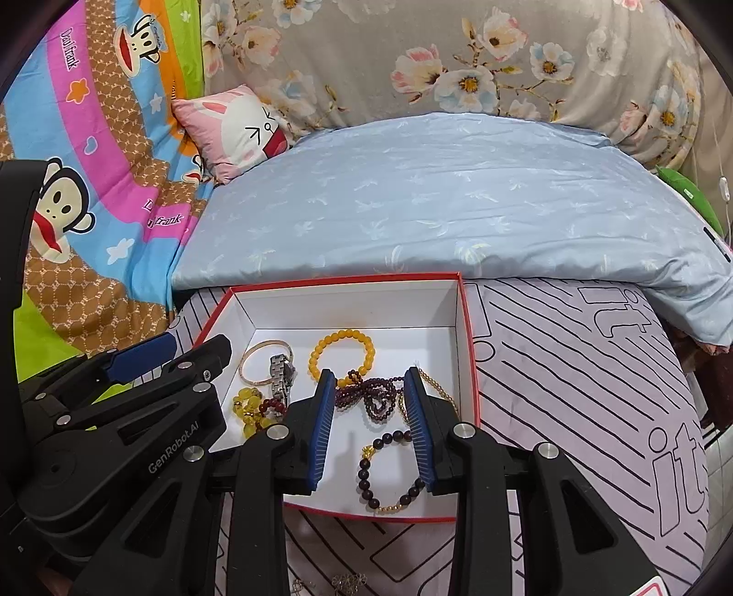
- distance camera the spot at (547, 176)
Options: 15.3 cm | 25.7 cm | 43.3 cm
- 43.3 cm
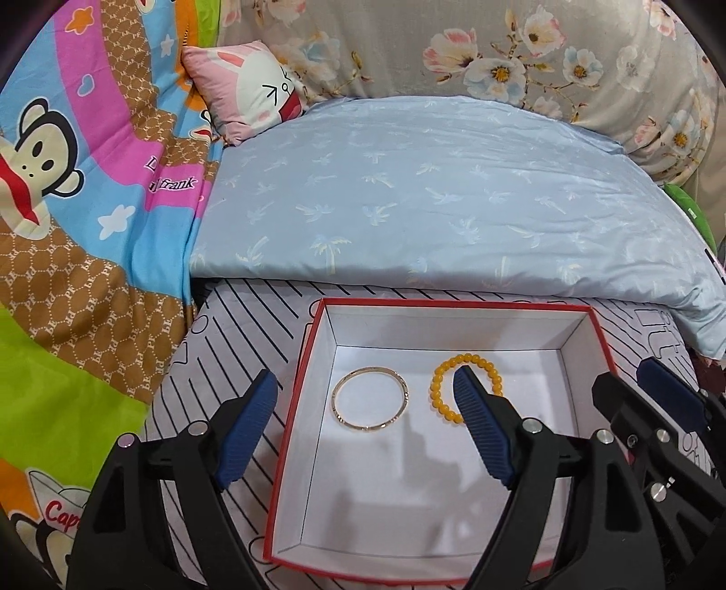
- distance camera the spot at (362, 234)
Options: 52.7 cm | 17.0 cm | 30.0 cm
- 30.0 cm
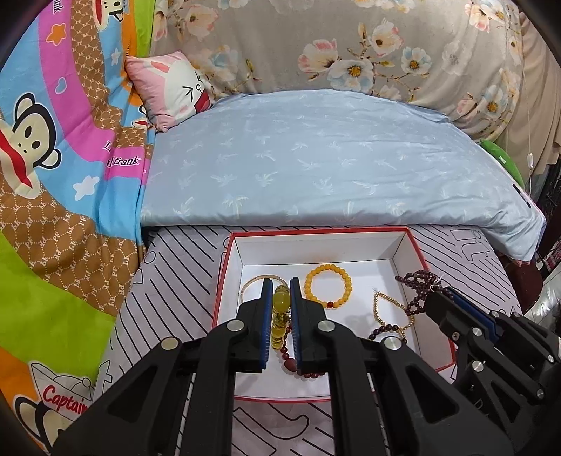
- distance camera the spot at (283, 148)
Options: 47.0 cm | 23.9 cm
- 47.0 cm
